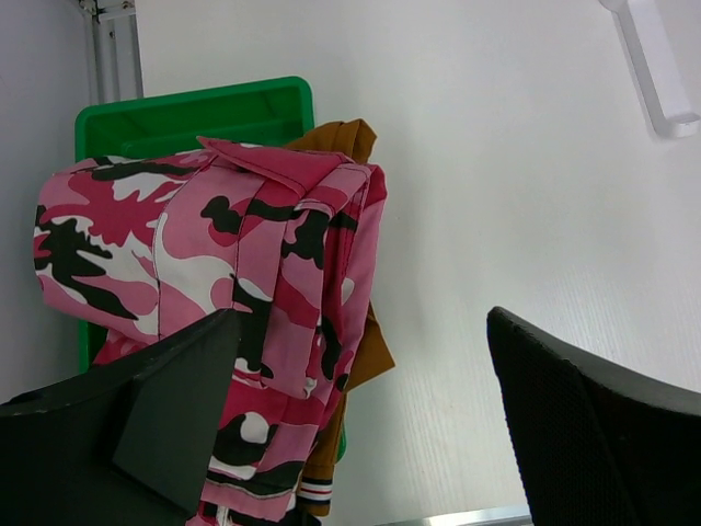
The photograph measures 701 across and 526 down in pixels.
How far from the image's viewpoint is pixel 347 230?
1.091ft

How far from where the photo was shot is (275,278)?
294mm

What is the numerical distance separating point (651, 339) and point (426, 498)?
274 millimetres

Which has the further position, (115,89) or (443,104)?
(115,89)

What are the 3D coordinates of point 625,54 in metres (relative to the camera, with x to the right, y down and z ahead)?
(0.294, -0.229, 0.462)

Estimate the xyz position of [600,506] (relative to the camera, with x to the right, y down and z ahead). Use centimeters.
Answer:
(4.5, 4.5, 7.8)

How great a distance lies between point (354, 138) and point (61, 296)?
0.289 m

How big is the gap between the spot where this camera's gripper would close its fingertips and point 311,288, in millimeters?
142

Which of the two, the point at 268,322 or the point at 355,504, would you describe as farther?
the point at 355,504

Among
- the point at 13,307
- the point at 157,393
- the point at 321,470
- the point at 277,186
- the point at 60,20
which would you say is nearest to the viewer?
the point at 157,393

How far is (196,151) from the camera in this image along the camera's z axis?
38.6cm

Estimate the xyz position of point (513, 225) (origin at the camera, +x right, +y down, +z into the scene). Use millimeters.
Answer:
(165, -40, 449)

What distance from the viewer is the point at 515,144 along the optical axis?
460 millimetres

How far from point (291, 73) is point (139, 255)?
0.283 meters

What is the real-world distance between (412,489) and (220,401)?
1.165 feet

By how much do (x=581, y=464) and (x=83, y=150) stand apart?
498 millimetres

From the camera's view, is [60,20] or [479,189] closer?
[479,189]

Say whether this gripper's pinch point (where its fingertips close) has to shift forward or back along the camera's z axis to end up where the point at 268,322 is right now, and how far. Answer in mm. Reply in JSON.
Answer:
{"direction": "forward", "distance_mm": 161}

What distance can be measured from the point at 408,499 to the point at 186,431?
0.379 meters

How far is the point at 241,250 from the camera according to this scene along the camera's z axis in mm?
296

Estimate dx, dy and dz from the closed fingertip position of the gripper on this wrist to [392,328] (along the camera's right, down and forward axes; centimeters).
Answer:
(3.7, 4.8, 29.5)

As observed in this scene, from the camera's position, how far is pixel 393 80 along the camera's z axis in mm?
480

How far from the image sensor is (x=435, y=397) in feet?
1.417

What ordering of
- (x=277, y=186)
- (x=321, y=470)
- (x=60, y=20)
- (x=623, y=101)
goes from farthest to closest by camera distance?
(x=60, y=20), (x=623, y=101), (x=321, y=470), (x=277, y=186)

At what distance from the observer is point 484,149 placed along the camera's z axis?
0.462 metres

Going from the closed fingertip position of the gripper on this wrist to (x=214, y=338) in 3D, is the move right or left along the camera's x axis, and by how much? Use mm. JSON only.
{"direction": "left", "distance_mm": 43}

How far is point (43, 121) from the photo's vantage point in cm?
46.0
